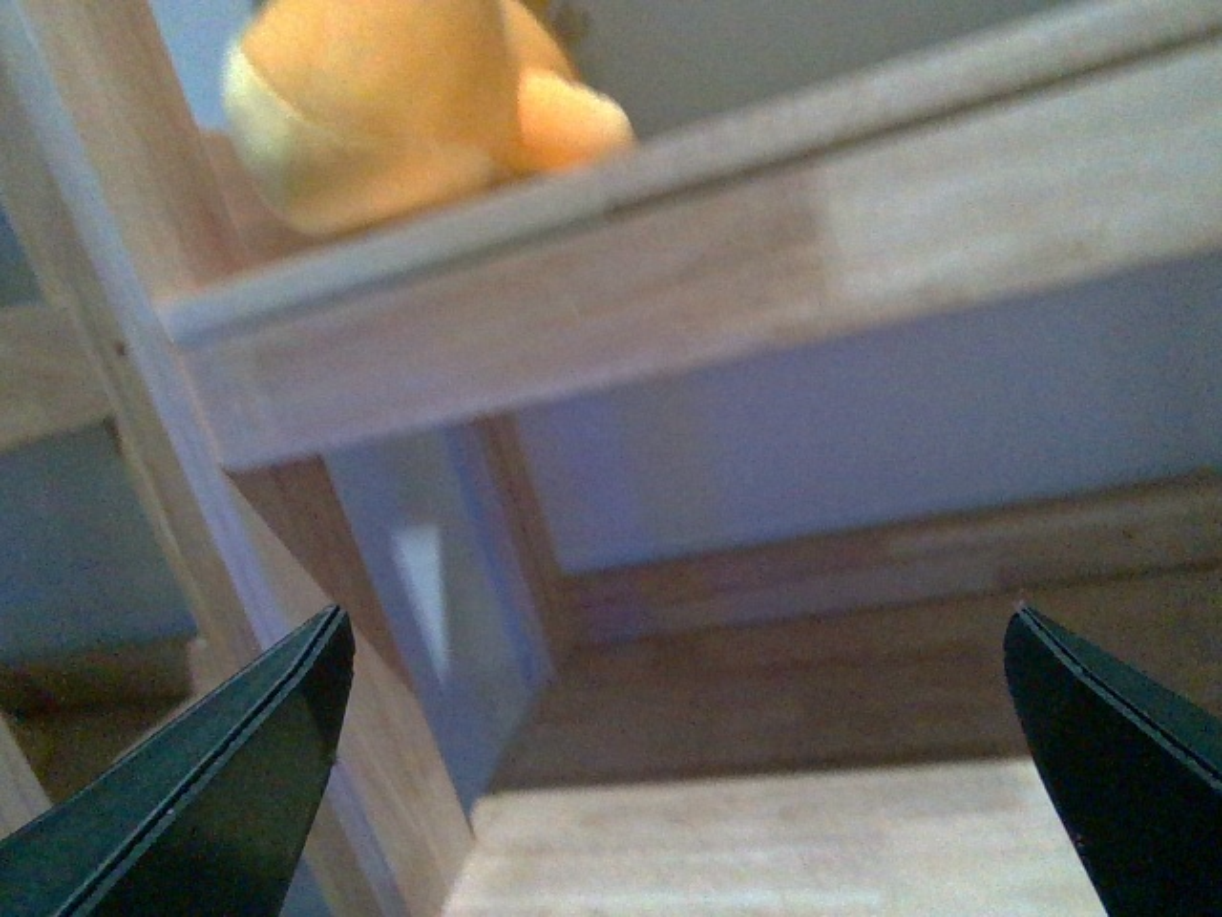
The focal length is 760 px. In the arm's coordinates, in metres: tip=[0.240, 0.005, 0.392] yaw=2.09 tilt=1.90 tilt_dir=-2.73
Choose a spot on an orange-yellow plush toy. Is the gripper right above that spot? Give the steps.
Orange-yellow plush toy: at (400, 98)
Spot straight below the gripper: below the image
Error right in the image ≈ -0.043 m
Error up in the image ≈ 0.182 m
Image right, in the arm's axes = (cos(yaw), sin(yaw)) = (cos(2.09), sin(2.09)) = (-0.496, 0.868)
Image up, in the arm's axes = (-sin(yaw), cos(yaw)) = (-0.868, -0.496)
Move = error right × image right + error up × image up = -0.043 × (-0.496, 0.868) + 0.182 × (-0.868, -0.496) = (-0.137, -0.128) m
Goal = tip + move = (0.240, 0.005) + (-0.137, -0.128) = (0.103, -0.123) m
Length of the move = √((-0.137)² + (-0.128)²) = 0.187 m
Lined up (within 0.02 m)? 0.187 ≥ 0.02, so no
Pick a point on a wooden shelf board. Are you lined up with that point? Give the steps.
Wooden shelf board: at (764, 230)
Spot straight below the gripper: below the image
Error right in the image ≈ 0.058 m
Error up in the image ≈ 0.146 m
Image right, in the arm's axes = (cos(yaw), sin(yaw)) = (cos(2.09), sin(2.09)) = (-0.496, 0.868)
Image up, in the arm's axes = (-sin(yaw), cos(yaw)) = (-0.868, -0.496)
Move = error right × image right + error up × image up = 0.058 × (-0.496, 0.868) + 0.146 × (-0.868, -0.496) = (-0.155, -0.022) m
Goal = tip + move = (0.240, 0.005) + (-0.155, -0.022) = (0.085, -0.017) m
Length of the move = √((-0.155)² + (-0.022)²) = 0.157 m
Lined up (within 0.02 m)? 0.157 ≥ 0.02, so no
